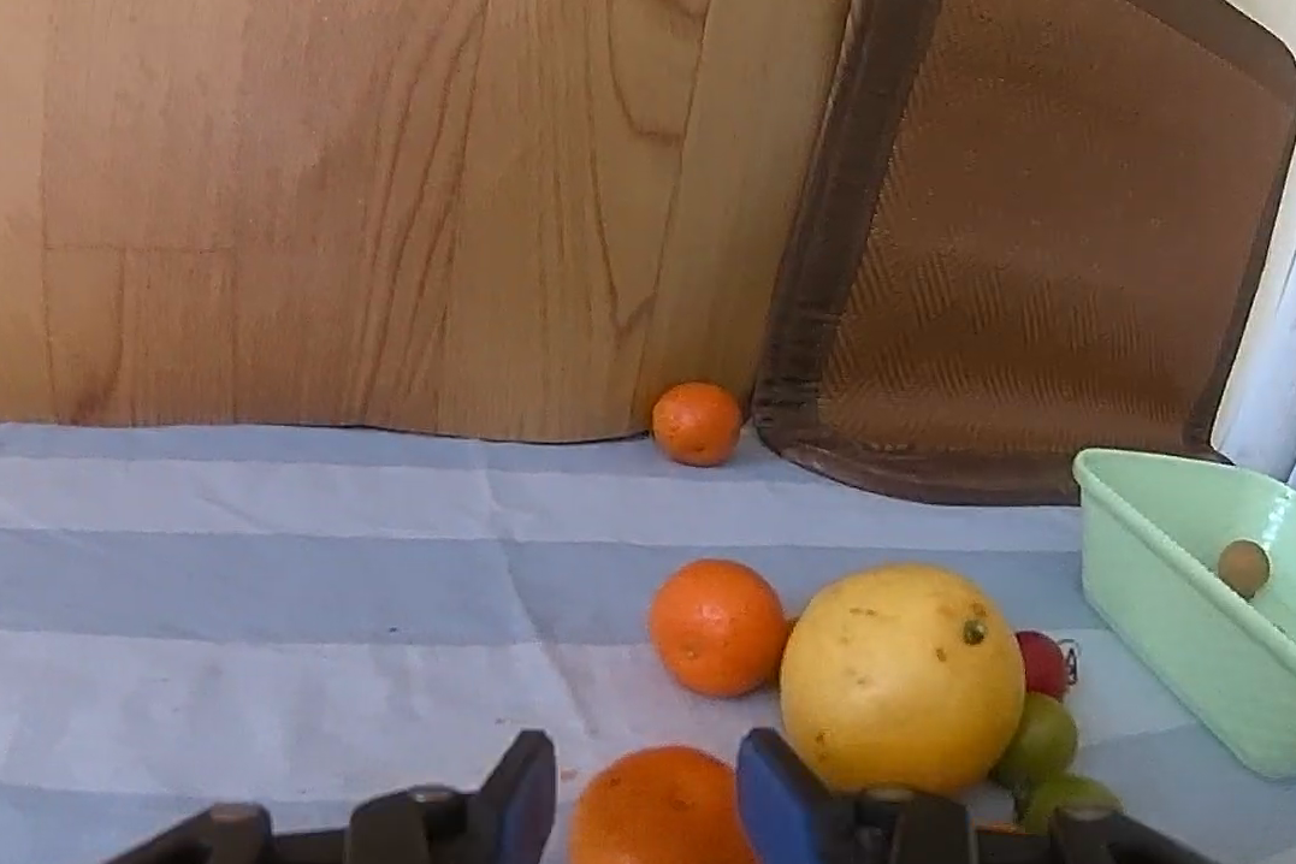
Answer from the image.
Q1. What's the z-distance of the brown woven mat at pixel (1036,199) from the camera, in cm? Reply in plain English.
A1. The brown woven mat at pixel (1036,199) appears at a camera distance of 42.6 centimetres.

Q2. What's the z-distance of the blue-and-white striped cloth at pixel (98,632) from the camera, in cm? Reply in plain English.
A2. The blue-and-white striped cloth at pixel (98,632) appears at a camera distance of 22.2 centimetres.

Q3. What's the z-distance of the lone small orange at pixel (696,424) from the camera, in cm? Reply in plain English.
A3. The lone small orange at pixel (696,424) appears at a camera distance of 39.2 centimetres.

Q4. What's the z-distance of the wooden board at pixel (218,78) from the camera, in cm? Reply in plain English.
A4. The wooden board at pixel (218,78) appears at a camera distance of 28.2 centimetres.

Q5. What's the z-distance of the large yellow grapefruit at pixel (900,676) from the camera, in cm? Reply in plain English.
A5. The large yellow grapefruit at pixel (900,676) appears at a camera distance of 20.1 centimetres.

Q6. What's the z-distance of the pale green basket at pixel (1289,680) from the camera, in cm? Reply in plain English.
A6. The pale green basket at pixel (1289,680) appears at a camera distance of 23.2 centimetres.

